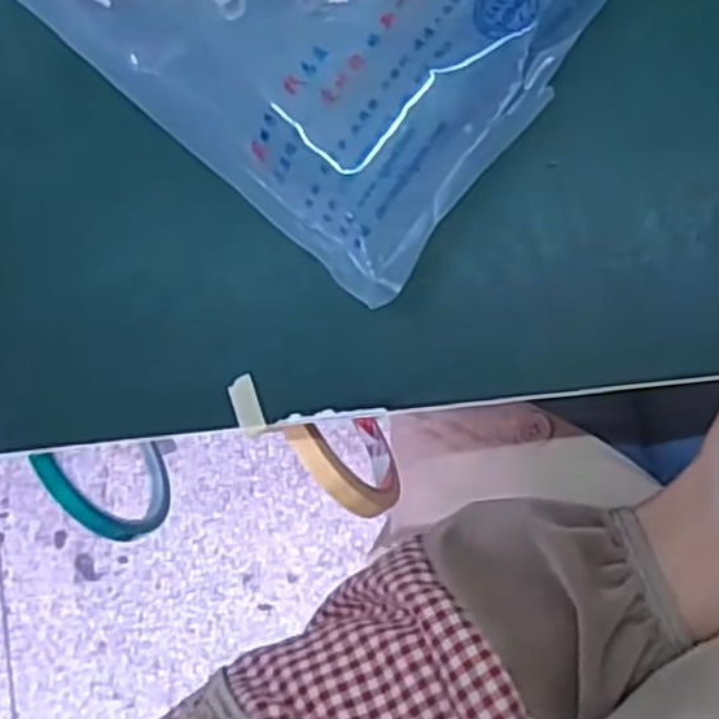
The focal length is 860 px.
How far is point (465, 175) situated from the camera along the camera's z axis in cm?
29.8

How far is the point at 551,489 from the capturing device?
0.43m

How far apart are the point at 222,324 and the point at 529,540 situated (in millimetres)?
147

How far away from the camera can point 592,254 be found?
12.04 inches

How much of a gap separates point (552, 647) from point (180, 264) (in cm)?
20.8

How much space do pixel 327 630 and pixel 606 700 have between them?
4.40 inches

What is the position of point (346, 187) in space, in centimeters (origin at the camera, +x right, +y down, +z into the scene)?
(-0.3, -6.2, 30.3)

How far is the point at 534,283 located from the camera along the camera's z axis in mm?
313

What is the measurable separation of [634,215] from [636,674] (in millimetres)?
162

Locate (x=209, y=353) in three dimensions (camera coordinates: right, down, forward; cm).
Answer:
(-5.8, -0.4, 36.0)

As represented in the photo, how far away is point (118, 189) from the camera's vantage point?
37.0 cm

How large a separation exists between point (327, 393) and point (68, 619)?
1032 mm

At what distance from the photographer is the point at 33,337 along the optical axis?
14.93 inches

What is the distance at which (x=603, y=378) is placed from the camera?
0.31 meters

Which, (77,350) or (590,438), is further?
(590,438)

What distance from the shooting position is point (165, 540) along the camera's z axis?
46.98 inches

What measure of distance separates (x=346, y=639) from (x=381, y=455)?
127 millimetres

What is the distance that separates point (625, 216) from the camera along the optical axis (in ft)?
0.99

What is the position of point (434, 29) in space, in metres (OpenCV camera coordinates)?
(0.027, -0.115, 0.288)
